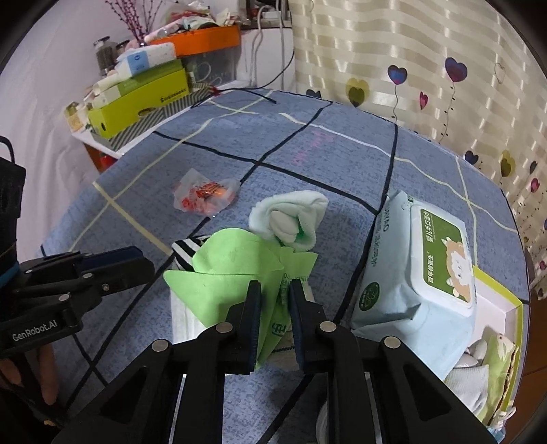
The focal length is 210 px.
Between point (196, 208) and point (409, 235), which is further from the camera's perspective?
point (196, 208)

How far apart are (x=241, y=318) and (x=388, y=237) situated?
0.14 meters

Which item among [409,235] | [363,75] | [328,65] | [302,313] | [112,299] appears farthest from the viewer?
[328,65]

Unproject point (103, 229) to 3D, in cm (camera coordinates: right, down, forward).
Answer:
(-22.7, -0.4, 21.5)

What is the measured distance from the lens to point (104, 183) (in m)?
0.27

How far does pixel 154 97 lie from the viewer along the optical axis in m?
0.40

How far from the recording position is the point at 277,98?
0.43 m

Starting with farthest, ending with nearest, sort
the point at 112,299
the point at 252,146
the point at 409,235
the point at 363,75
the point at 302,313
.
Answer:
the point at 363,75
the point at 252,146
the point at 112,299
the point at 409,235
the point at 302,313

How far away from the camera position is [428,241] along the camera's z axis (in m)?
0.12

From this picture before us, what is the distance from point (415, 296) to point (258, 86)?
28.98 inches

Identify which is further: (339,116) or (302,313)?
(339,116)

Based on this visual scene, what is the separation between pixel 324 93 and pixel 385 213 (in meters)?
0.42

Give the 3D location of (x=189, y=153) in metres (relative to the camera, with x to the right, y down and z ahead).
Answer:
(-0.130, -0.123, 0.295)

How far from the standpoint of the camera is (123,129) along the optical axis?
1.093 ft

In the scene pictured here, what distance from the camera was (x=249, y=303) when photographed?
9.2cm

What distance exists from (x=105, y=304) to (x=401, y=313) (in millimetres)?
263

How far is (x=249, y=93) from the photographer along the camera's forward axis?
1.486ft

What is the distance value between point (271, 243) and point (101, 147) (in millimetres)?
566

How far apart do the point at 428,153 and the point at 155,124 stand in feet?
1.99

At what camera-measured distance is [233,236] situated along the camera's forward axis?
0.14 m

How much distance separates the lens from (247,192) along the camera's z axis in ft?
0.80

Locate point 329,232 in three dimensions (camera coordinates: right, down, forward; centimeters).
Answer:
(5.7, 0.0, 20.6)
